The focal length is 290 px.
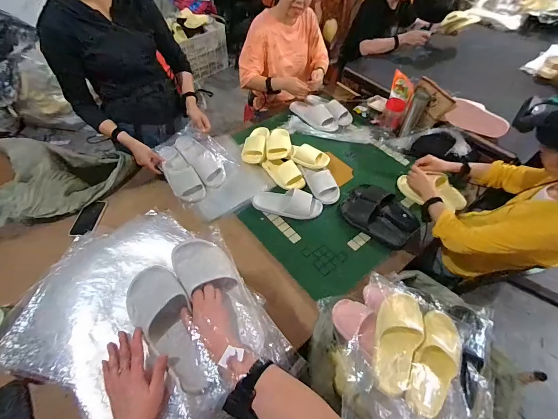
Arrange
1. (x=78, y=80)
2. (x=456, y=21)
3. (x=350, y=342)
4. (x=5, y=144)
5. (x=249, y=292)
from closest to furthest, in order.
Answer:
1. (x=249, y=292)
2. (x=350, y=342)
3. (x=78, y=80)
4. (x=5, y=144)
5. (x=456, y=21)

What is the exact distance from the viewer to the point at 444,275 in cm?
115.9

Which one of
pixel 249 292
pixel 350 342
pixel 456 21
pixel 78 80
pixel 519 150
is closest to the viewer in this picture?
pixel 249 292

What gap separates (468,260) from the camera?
1.092 metres

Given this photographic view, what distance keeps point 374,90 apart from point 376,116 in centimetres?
19.0

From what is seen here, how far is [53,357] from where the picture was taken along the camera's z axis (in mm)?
551

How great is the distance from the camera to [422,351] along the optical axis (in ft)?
2.359

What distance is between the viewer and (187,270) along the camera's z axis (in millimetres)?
618

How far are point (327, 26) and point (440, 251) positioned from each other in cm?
199.7

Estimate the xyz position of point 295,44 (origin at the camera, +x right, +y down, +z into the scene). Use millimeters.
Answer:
(83, -855, 1500)

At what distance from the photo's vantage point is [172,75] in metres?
1.233

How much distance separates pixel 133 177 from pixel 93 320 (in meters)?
0.747

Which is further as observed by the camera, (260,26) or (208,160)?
(260,26)

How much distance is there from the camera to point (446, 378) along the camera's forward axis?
70.4cm

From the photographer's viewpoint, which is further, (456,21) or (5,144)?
(456,21)

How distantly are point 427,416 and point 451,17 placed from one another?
2.057 m

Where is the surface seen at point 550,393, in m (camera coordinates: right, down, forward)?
(1.388, 0.940, 1.476)

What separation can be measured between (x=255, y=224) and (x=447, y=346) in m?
0.685

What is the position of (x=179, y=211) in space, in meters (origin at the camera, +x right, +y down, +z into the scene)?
(-0.369, 0.006, 1.074)

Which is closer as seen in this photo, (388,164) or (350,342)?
(350,342)

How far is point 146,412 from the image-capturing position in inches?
19.47

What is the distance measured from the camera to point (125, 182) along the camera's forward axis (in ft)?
3.862

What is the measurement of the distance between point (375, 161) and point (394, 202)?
29.7cm
